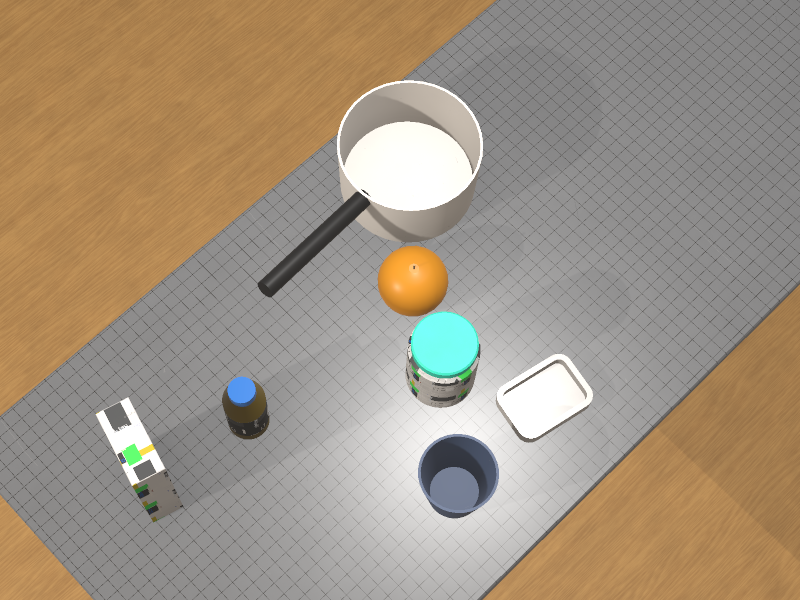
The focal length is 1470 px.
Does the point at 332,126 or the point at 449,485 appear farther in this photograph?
the point at 332,126

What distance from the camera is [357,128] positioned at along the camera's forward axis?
177.6 centimetres

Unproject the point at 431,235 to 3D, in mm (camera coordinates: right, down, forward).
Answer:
(38, -77, 1754)

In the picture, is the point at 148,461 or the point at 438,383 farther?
the point at 438,383

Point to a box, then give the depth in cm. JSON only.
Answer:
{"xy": [139, 459], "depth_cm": 148.8}

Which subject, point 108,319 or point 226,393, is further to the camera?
point 108,319

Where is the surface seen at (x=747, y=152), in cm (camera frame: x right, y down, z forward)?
(43.0, -18.3, 181.7)

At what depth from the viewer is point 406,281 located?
166.4cm

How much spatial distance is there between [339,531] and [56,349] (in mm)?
1006

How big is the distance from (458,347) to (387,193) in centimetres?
27.2

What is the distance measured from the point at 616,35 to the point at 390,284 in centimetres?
47.6

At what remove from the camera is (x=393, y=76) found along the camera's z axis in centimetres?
268.8

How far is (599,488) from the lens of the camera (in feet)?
7.913

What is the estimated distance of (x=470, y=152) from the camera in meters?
1.780

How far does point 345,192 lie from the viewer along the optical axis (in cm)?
174.0

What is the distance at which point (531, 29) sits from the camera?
1.875 m

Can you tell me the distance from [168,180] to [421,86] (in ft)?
3.165

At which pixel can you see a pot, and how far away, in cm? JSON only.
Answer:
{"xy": [397, 168], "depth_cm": 179.3}

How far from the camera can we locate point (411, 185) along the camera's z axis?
178.5cm
